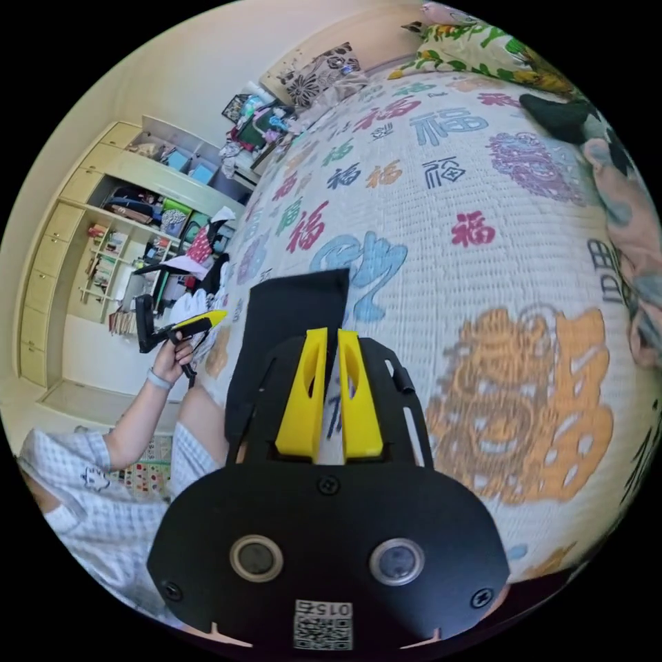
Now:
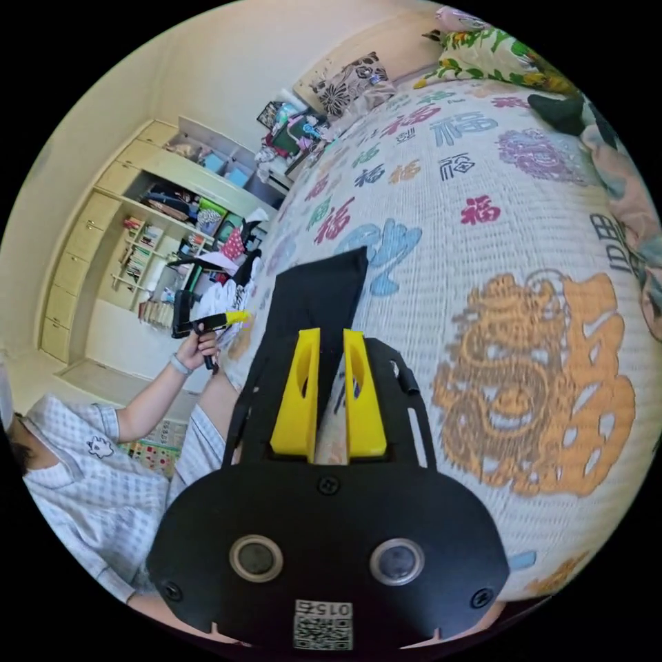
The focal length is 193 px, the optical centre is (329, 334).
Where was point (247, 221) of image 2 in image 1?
[213, 220]
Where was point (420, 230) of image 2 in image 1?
[405, 248]
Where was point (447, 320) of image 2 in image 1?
[438, 353]
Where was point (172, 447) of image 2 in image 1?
[161, 461]
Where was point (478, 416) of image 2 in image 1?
[469, 443]
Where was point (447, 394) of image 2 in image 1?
[440, 424]
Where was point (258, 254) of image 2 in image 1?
[227, 258]
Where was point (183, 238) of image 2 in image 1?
[148, 242]
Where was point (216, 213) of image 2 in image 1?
[181, 213]
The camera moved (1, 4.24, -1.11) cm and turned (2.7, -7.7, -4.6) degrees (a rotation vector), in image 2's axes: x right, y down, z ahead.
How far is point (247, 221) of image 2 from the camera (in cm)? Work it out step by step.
In image 1: (213, 220)
Lens distortion: too large to triangulate
Depth by eye ≈ 112.1 cm
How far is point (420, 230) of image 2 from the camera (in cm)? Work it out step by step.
In image 1: (405, 248)
Lens distortion: too large to triangulate
Depth by eye ≈ 19.0 cm
